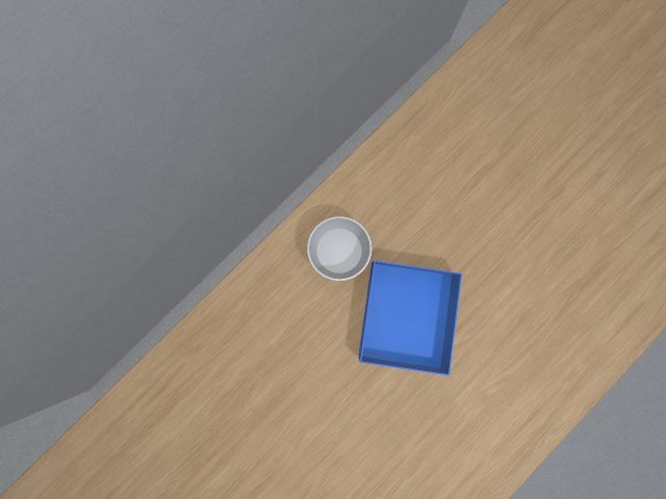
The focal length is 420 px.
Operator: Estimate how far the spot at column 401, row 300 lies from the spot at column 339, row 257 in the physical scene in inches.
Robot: Approximately 5.5 in
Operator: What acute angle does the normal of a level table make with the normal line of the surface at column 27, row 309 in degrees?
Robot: Approximately 90 deg
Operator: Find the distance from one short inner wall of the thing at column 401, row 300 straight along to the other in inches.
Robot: Approximately 6.7 in
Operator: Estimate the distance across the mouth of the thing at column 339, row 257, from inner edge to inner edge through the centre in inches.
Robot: Approximately 4.2 in
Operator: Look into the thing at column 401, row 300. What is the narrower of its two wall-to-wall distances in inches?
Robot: Approximately 5.8 in
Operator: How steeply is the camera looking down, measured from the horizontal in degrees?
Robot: Approximately 85 deg
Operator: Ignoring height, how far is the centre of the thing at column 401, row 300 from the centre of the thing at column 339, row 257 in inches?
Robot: Approximately 6.7 in
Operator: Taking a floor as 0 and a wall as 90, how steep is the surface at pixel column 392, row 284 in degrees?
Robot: Approximately 0 deg
